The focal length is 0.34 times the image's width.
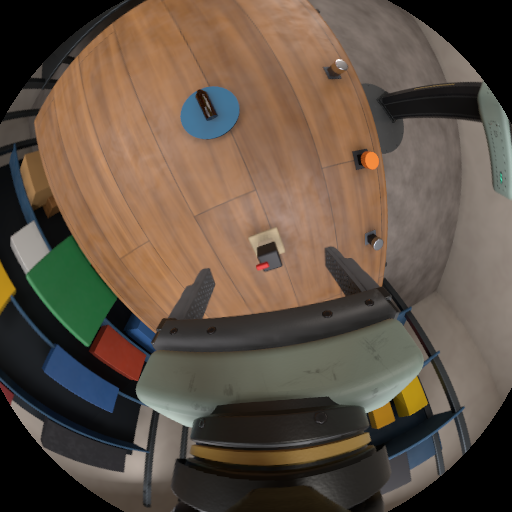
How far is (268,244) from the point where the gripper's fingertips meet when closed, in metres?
0.178

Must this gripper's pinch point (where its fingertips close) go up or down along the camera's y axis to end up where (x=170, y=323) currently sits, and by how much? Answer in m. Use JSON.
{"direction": "down", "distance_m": 0.025}

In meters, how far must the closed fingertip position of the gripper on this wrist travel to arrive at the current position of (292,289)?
0.322

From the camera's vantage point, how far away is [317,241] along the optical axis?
38.5 centimetres

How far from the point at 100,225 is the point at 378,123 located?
124.8 centimetres

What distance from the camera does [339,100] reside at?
8.43 inches

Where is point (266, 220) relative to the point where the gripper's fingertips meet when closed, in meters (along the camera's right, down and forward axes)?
(0.010, -0.084, 0.192)

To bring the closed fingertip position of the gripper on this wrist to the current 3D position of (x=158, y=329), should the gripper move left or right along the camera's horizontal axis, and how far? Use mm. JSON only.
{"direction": "left", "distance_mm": 71}

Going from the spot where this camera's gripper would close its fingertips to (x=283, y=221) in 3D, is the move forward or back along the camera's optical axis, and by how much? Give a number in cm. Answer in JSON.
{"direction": "forward", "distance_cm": 19.4}

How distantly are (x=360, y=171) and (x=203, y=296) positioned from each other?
0.378m

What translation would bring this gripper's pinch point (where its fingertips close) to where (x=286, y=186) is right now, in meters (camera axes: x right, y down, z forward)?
(0.048, -0.146, 0.154)

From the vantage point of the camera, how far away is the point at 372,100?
0.485 m

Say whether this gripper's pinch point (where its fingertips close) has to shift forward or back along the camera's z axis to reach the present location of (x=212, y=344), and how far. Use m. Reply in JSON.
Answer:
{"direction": "back", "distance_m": 0.100}

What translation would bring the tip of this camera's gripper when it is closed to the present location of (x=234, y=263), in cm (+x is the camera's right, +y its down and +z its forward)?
(-6.3, 0.7, 24.7)

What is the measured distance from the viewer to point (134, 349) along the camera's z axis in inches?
45.92

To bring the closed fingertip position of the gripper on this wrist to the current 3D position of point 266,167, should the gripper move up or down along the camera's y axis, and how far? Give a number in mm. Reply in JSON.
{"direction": "up", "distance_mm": 177}

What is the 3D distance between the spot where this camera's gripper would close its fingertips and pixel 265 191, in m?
0.209

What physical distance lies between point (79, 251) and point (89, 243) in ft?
1.833

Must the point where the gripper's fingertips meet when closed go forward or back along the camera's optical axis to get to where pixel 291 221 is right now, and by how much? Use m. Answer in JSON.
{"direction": "forward", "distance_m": 0.194}

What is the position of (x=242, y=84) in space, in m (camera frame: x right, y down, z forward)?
(-0.024, -0.311, 0.204)
